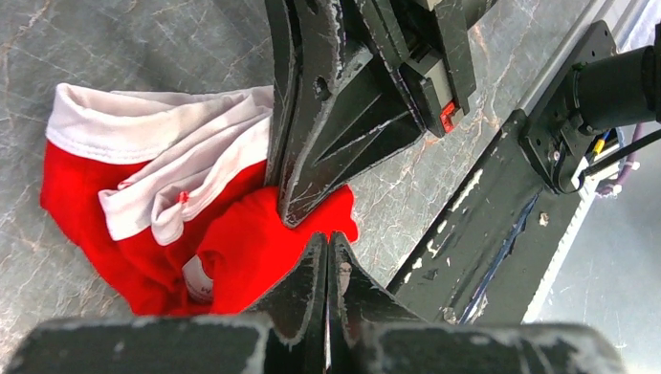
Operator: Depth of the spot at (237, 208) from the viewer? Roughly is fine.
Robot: 18 cm
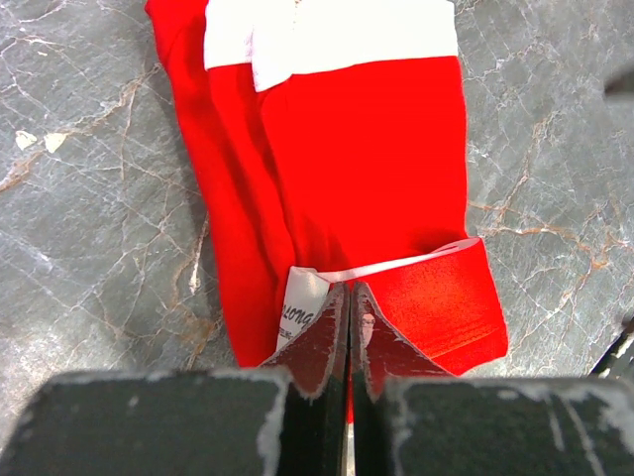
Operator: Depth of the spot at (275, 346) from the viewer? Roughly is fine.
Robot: 14 cm
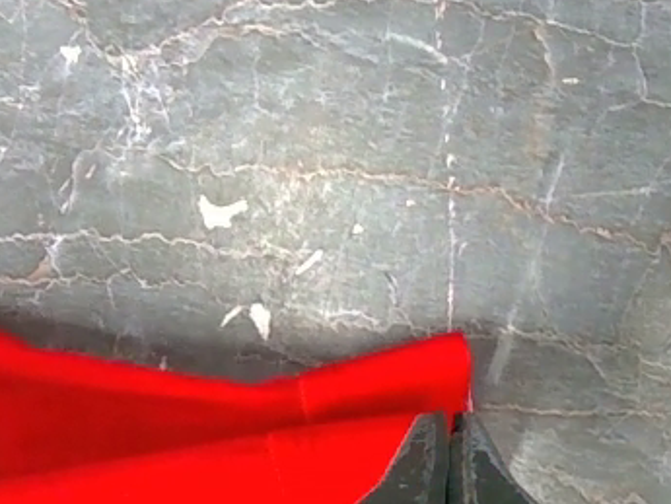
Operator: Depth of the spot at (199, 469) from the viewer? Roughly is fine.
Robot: 17 cm
